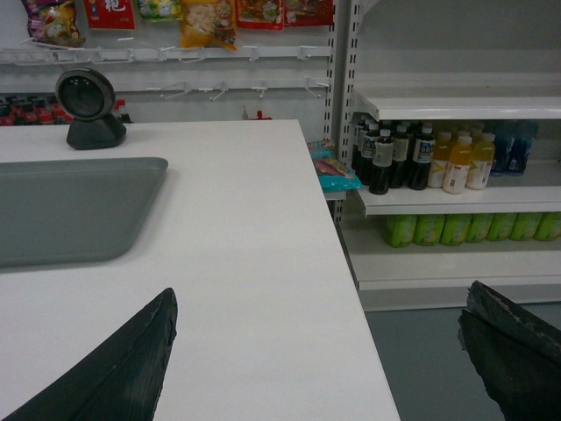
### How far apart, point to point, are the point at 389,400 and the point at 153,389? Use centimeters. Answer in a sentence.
It comes to 18.4 cm.

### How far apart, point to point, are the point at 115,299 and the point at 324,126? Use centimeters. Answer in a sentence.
It comes to 114.2 cm.

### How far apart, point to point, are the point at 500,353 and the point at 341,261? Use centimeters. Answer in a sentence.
It comes to 26.9 cm.

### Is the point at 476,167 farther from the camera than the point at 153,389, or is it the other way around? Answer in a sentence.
The point at 476,167 is further away.

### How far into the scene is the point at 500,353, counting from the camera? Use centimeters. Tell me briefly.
8.4 cm or so.

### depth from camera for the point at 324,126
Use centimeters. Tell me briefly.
Looks like 132.7 cm.

